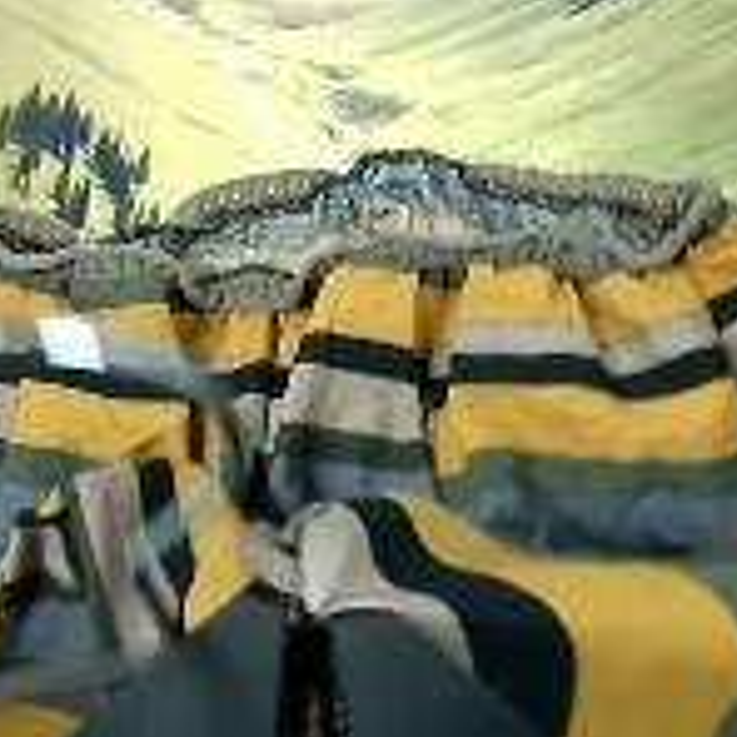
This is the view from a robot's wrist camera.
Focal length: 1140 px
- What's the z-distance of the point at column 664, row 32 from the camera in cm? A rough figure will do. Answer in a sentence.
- The camera sees the point at column 664, row 32 at a depth of 52 centimeters.
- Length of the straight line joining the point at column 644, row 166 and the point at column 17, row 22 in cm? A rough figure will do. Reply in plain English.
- Straight-line distance, the point at column 644, row 166 to the point at column 17, row 22: 31 centimeters.
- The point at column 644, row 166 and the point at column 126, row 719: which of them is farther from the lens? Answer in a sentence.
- Comparing the point at column 644, row 166 with the point at column 126, row 719, the object at greater depth is the point at column 644, row 166.
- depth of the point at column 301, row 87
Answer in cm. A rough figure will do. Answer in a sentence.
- In this image, the depth of the point at column 301, row 87 is roughly 53 centimeters.
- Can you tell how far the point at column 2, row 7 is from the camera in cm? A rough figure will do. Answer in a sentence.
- From the viewpoint of this photo, the point at column 2, row 7 is 56 centimeters away.
